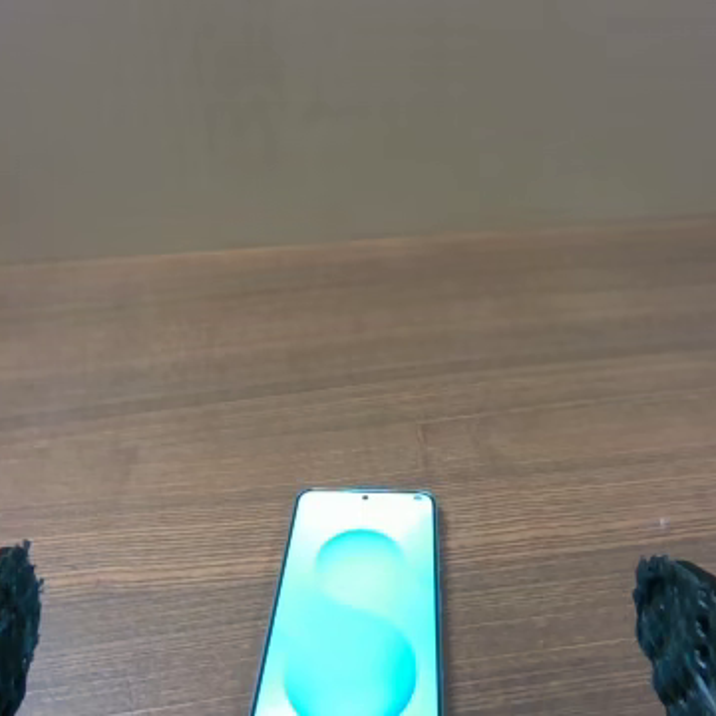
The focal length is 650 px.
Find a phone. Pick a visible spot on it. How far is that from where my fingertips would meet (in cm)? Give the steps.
Where the fingertips would meet: pixel (346, 587), depth ≈ 9.5 cm
Phone: pixel (355, 629), depth ≈ 26.4 cm
Ahead = object depth − fingertip depth = 26.4 − 9.5 = 16.9 cm
Right of the fingertips ≈ 0.2 cm
Down from the fingertips ≈ 7.7 cm
Total distance = √(ahead² + right² + down²) = √(16.9² + 0.2² + 7.7²) = 18.6 cm
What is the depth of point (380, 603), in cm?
27.3
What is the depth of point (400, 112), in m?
0.552
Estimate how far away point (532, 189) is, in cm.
60.3
